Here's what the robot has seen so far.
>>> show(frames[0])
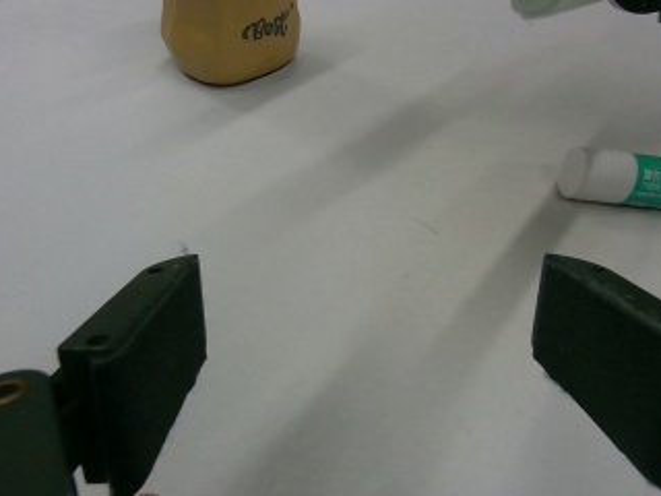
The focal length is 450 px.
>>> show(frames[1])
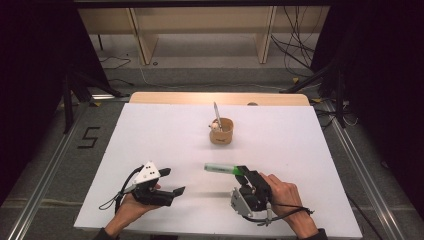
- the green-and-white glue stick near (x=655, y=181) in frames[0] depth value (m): 0.208
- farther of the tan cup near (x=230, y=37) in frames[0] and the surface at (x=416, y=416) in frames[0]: tan cup near (x=230, y=37) in frames[0]
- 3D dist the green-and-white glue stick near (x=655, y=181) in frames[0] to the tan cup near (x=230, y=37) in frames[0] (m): 0.228
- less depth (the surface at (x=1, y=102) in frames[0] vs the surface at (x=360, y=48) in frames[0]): surface at (x=1, y=102) in frames[0]
